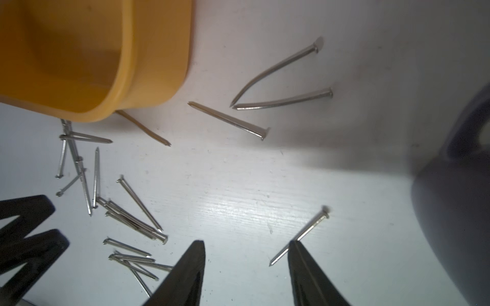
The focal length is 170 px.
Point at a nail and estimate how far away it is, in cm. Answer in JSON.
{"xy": [247, 126], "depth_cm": 14.4}
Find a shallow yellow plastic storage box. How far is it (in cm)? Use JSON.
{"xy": [94, 58], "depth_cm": 17.4}
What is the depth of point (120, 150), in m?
0.193
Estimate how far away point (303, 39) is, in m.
0.120
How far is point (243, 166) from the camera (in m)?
0.153
